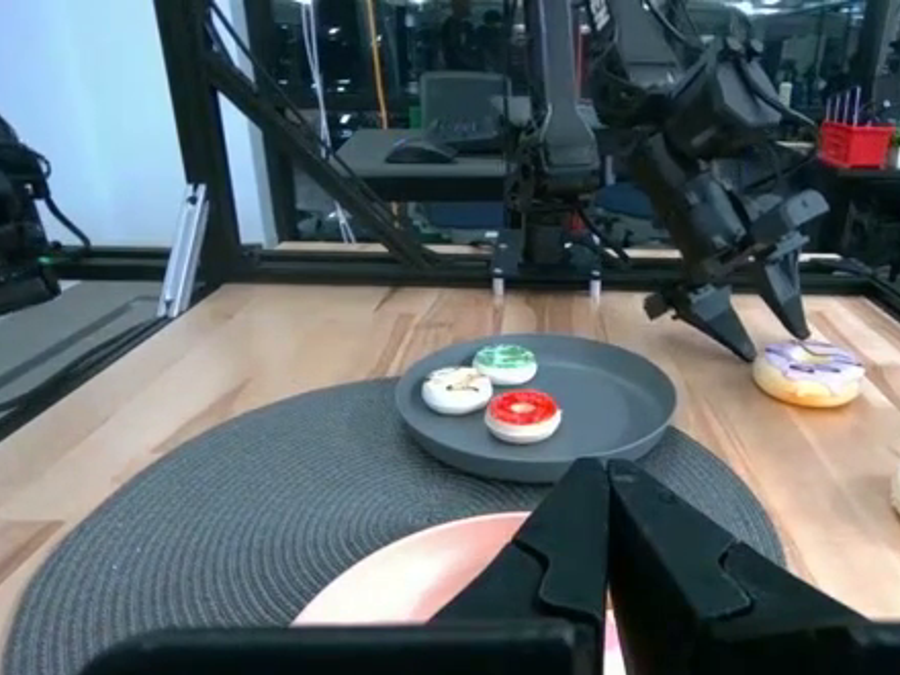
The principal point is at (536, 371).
Please report the offset of the tiny red donut from the fingertips as a signed x, y, z triple in cm along the camera axes x right, y forward, z up.
(-2.4, 33.2, -0.6)
